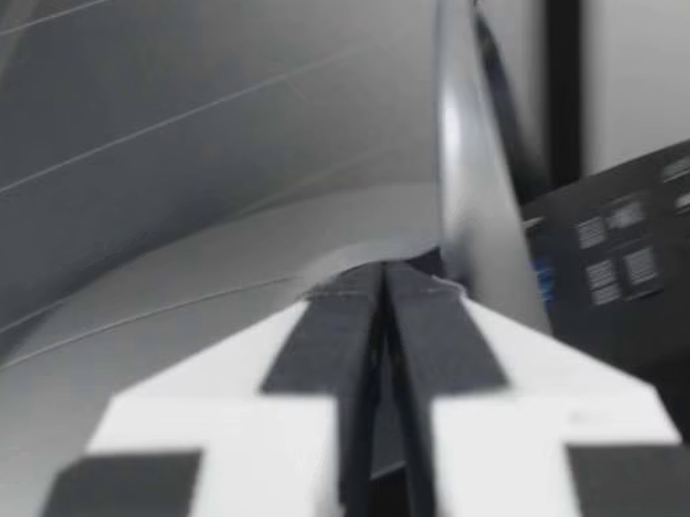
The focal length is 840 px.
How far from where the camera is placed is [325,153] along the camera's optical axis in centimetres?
34.1

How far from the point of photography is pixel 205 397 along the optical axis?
0.226ft

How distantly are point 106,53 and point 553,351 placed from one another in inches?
9.38

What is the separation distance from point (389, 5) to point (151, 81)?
3.85 inches

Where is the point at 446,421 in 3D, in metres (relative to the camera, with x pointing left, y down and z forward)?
(-0.008, 0.013, 0.065)

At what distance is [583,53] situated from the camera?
0.384 m

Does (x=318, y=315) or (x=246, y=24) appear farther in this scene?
(x=246, y=24)

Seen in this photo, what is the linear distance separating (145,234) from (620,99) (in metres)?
0.238

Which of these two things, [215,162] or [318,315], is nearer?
[318,315]

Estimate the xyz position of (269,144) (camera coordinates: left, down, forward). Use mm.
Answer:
(29, -44, 327)

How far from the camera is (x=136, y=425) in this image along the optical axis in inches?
2.56

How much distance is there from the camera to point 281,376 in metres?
0.075

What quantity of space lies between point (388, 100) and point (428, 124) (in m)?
0.024

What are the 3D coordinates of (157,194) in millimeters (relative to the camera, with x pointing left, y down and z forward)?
(69, -24, 315)

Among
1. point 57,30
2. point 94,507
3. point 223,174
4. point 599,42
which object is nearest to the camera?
point 94,507

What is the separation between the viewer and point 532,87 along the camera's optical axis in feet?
1.260

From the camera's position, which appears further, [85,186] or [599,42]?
[599,42]

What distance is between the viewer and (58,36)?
10.76 inches

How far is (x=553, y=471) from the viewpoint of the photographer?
0.058m

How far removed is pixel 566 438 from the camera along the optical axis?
62mm

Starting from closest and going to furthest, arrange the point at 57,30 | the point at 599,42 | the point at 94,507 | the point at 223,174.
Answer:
the point at 94,507
the point at 57,30
the point at 223,174
the point at 599,42
